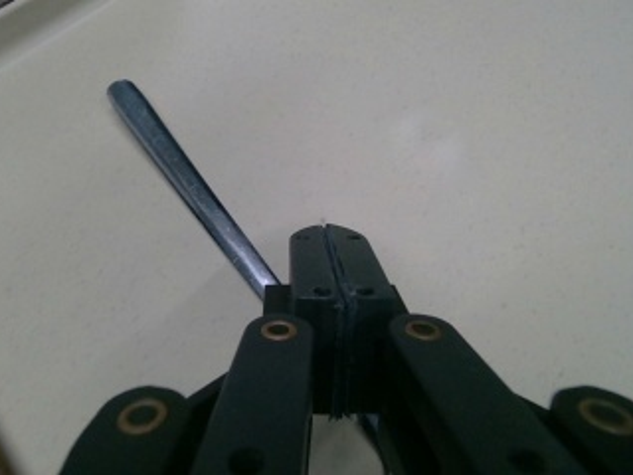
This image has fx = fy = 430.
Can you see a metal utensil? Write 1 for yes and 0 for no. 1
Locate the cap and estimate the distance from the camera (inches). I'd need a view that shows the cap, and this one doesn't.
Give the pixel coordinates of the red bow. No red bow in view, so I can't say.
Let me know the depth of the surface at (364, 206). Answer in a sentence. The range from the camera to the surface at (364, 206) is 5.0 inches.
